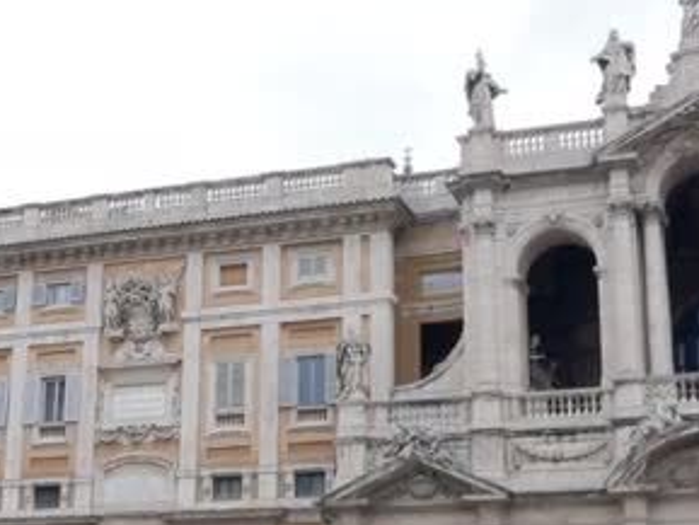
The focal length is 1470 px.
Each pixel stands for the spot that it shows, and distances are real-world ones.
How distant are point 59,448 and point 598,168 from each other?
1573 cm

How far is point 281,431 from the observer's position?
36654 mm

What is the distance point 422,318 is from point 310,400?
348cm

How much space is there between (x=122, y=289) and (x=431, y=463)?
11.0m

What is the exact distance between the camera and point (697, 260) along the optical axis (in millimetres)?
36787

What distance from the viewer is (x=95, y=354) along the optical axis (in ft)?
128

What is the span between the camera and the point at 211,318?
3815 cm

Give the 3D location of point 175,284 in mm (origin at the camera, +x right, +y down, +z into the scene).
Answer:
(-4614, 575, 38895)

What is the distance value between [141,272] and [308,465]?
24.0 feet

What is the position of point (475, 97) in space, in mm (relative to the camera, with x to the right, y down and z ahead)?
(3034, -3971, 35909)

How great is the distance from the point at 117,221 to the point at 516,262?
11.7m

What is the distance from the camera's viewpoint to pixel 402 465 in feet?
107

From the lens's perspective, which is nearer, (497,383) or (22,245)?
(497,383)

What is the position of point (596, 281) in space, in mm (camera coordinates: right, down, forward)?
(6215, 493, 37404)

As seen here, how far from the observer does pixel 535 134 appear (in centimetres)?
3530

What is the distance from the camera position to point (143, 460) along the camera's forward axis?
37593mm

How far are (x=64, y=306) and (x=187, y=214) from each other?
14.1ft

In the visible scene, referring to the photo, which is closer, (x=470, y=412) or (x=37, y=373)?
(x=470, y=412)

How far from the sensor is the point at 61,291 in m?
40.1

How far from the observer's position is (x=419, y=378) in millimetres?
36727
